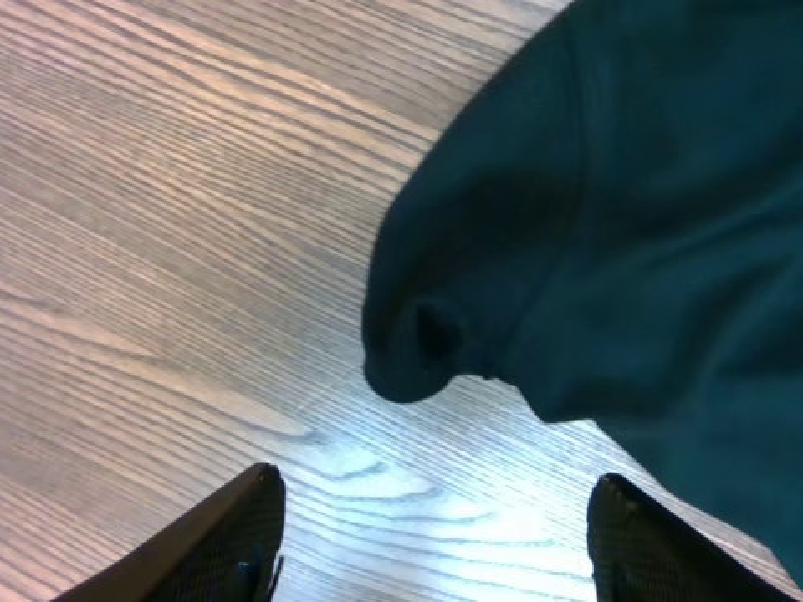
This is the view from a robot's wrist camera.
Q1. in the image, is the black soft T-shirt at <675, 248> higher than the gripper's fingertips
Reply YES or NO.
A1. YES

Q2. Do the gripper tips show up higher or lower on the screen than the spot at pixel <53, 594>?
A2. higher

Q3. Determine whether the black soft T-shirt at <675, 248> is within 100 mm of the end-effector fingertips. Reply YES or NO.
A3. NO

